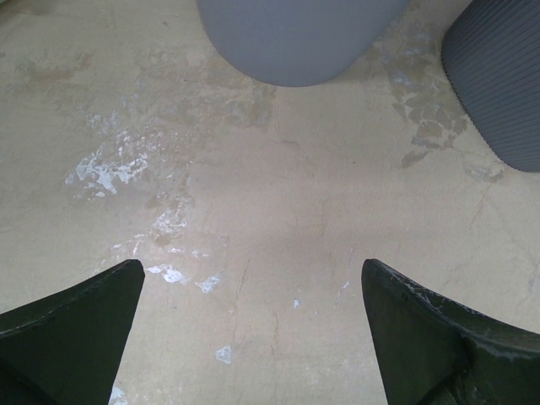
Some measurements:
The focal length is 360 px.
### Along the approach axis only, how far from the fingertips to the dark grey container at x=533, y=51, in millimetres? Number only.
206

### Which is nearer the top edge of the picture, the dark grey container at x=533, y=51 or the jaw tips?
the dark grey container at x=533, y=51

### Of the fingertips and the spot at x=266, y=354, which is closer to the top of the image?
the fingertips

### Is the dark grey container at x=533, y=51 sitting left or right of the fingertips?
right

